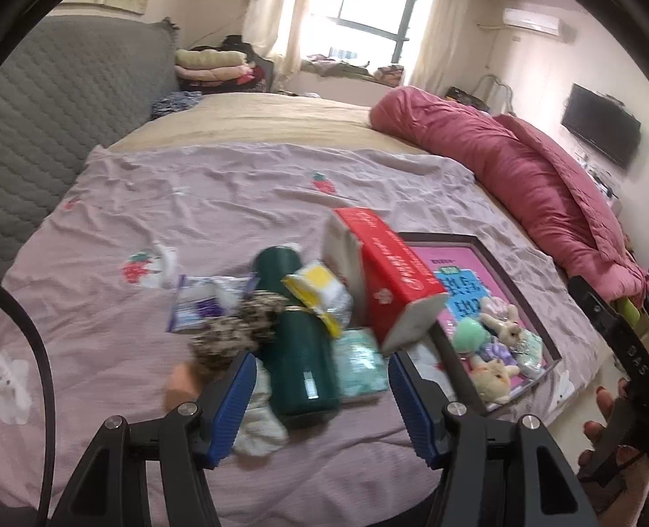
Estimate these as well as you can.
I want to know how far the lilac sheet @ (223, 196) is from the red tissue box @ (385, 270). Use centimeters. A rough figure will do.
Roughly 36 cm.

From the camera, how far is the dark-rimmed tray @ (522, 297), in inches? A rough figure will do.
Roughly 15 in.

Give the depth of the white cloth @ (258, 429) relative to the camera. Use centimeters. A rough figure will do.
Somewhere near 18 cm.

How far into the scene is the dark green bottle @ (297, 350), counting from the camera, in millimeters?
Looks like 222 mm.

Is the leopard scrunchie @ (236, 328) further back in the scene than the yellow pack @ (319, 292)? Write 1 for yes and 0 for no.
0

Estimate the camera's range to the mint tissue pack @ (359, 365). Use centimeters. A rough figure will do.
I'd say 25 cm.

